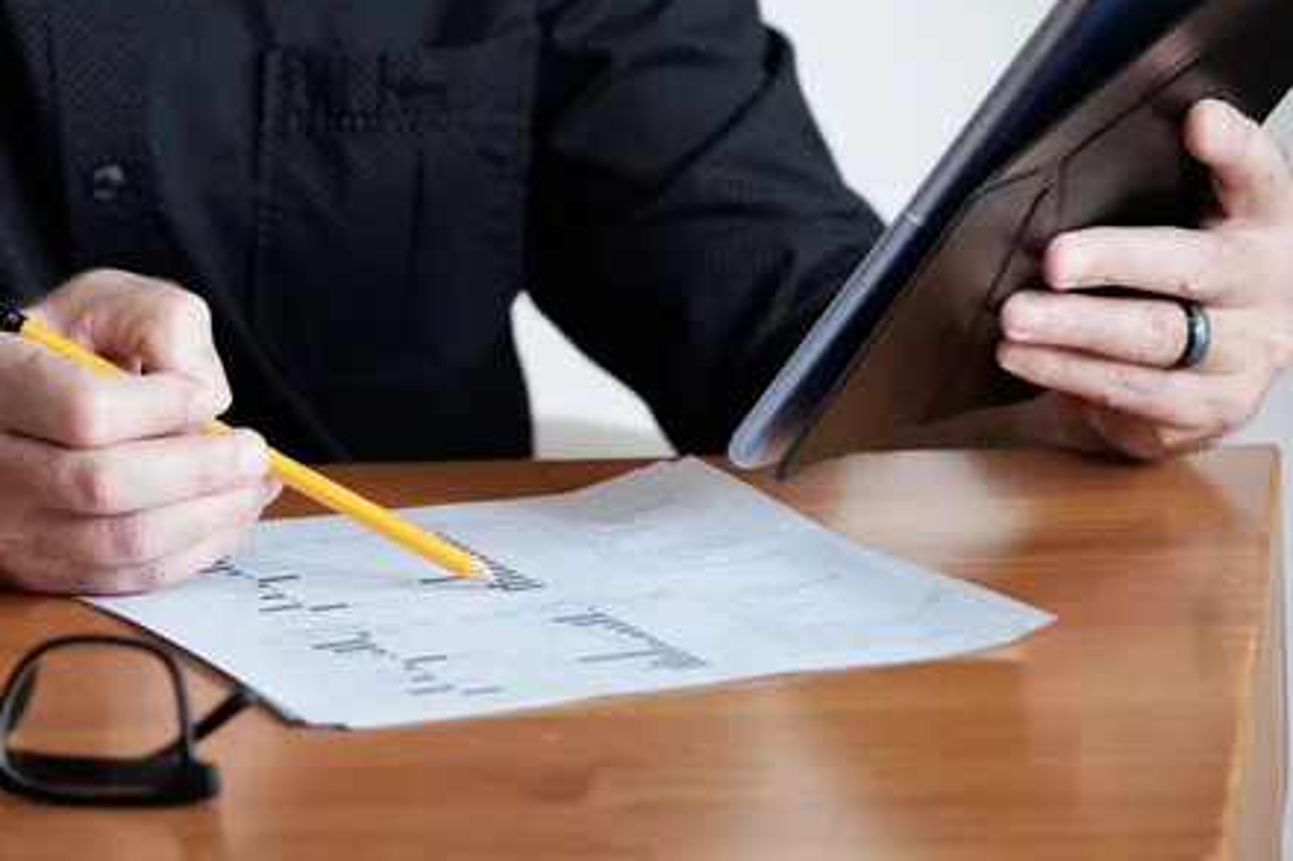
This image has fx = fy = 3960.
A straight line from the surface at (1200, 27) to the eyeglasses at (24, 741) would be 1.4 feet long.
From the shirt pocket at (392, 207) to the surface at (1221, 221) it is 1.5 feet.
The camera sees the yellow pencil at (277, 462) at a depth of 3.9 feet.
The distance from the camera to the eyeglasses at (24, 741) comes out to 3.4 feet.
